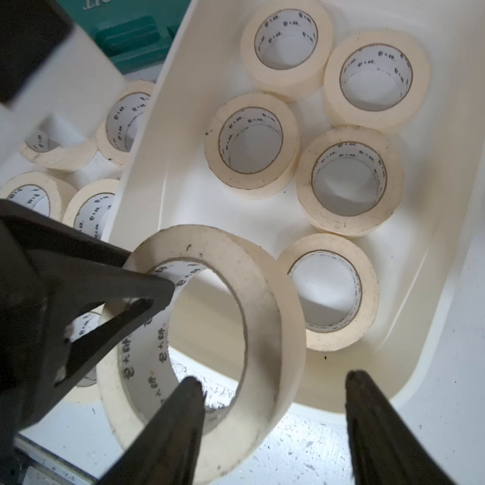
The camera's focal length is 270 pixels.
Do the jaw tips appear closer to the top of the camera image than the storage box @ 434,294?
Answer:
No.
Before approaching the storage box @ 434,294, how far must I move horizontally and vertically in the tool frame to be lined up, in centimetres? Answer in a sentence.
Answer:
Aligning the claw with the storage box @ 434,294 in the tool frame takes 14.0 centimetres right and 5.5 centimetres down.
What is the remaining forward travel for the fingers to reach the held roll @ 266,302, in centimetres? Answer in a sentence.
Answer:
In the pointing direction, the distance still to close between the jaws and the held roll @ 266,302 is 3.4 centimetres.
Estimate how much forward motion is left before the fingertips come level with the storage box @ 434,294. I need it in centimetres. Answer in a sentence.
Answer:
The gripper's remaining advance to be level with the storage box @ 434,294 is 12.5 centimetres.
